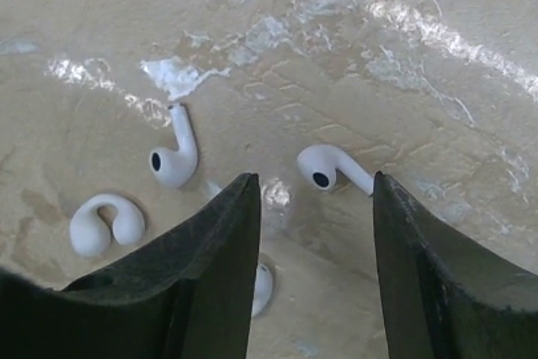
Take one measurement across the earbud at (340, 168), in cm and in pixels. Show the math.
True size ≈ 2.6 cm
Edges: (298, 165), (367, 171)
Size in the image = sqrt((367 - 298)^2 + (171 - 165)^2) = 69 px
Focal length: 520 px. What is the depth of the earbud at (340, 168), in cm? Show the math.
Depth = focal length * true size / size in the image = 520 * 2.6 / 69 = 19.6 cm
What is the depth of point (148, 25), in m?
0.20
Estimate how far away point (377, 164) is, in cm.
19.6
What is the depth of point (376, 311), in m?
0.20
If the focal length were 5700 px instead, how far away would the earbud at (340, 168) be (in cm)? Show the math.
Depth = focal length * true size / size in the image = 5700 * 2.6 / 69 = 214.8 cm
